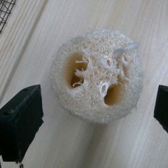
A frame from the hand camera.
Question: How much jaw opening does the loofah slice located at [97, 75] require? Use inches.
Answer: 2.3 in

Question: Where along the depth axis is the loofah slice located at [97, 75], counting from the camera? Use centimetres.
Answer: 9.7 cm

